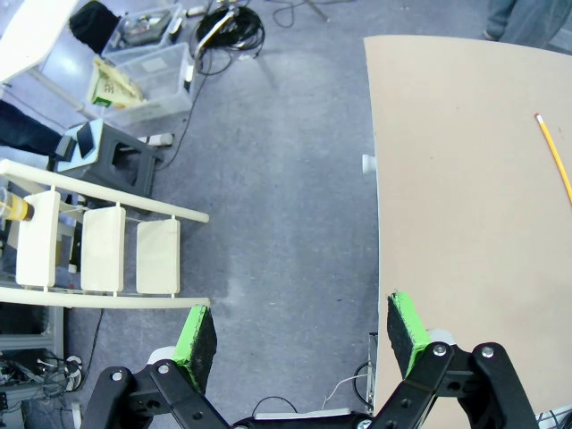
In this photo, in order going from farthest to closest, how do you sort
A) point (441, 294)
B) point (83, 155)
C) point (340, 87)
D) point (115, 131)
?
point (340, 87), point (115, 131), point (83, 155), point (441, 294)

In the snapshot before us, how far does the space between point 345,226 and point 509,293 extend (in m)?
0.921

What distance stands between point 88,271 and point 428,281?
1.130 metres

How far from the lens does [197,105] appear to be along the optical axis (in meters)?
1.587

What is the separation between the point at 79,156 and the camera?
3.709 ft

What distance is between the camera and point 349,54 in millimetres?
1451

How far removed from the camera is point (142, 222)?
1282 mm

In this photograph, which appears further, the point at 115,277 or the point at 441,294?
the point at 115,277

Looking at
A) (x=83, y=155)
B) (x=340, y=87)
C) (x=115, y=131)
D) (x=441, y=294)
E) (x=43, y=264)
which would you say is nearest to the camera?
(x=441, y=294)

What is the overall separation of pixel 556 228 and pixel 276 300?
105.4cm

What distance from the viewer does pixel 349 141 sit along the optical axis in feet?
4.402

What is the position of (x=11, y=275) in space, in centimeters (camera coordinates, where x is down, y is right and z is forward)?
(33.5, -162.0, 139.8)

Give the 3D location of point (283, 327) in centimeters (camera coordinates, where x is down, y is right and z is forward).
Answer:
(42.8, -0.8, 123.0)

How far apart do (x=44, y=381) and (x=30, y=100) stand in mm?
2301

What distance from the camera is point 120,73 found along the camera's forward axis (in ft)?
5.062

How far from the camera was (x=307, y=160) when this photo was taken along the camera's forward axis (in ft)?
4.484

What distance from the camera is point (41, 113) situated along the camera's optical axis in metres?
1.969

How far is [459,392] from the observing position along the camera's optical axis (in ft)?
0.282

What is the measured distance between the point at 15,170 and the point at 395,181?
99.5 cm

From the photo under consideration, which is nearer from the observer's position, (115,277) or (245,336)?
(115,277)

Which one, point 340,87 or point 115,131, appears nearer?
point 115,131

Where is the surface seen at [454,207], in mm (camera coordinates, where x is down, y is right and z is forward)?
(-15, 222, 387)

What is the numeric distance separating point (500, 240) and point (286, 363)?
103.1 cm
